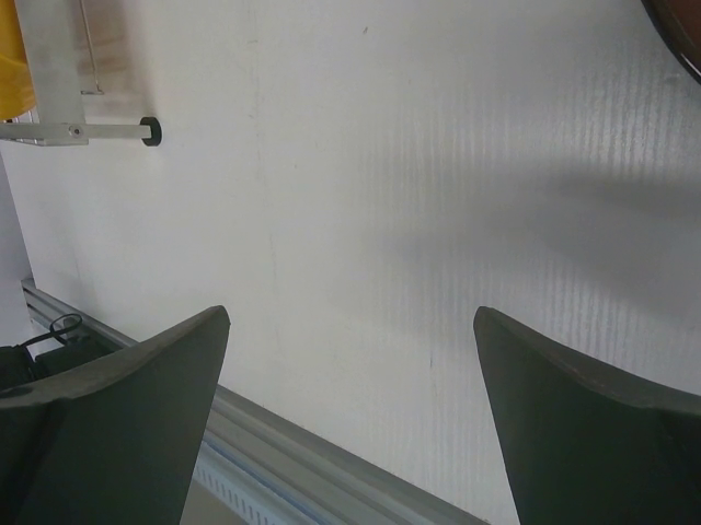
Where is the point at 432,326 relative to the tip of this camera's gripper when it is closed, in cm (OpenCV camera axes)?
(4.4, 1.3, 7.7)

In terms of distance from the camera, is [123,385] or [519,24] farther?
[519,24]

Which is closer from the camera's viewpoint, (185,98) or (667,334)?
(667,334)

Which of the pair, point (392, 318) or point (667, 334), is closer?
point (667, 334)

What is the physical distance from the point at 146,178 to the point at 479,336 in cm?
34.3

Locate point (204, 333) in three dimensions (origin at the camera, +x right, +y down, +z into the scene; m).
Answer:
(-0.044, 0.019, 0.126)

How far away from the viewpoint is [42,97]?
0.957ft

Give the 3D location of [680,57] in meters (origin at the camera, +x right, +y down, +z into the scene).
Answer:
(0.099, -0.063, 0.127)

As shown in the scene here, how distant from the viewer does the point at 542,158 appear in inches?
6.76

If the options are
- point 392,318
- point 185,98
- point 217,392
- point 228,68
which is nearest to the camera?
point 392,318

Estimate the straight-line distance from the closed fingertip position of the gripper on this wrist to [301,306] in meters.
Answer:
0.144

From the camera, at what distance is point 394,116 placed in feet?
0.686

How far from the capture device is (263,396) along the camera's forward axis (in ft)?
1.136

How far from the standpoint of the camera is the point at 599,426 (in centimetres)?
7.4

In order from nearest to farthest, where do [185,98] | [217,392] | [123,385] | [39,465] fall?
[39,465]
[123,385]
[185,98]
[217,392]

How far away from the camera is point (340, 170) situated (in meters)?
0.239

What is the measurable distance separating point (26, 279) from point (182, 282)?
52.9cm

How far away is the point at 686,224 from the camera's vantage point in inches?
5.83

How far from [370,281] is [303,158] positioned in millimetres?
84

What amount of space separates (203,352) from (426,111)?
0.477 ft

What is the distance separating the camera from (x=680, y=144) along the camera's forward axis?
14.4 centimetres

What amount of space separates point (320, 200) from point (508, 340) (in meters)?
0.162

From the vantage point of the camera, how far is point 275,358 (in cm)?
32.3

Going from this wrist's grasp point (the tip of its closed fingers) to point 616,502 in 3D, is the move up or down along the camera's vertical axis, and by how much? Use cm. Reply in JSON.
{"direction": "down", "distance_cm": 2.2}

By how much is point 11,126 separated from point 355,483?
0.330 meters

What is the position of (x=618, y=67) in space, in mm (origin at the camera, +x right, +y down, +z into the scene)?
(94, -71, 149)

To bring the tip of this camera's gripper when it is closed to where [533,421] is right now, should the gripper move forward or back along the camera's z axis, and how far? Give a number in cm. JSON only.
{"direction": "back", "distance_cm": 4.8}
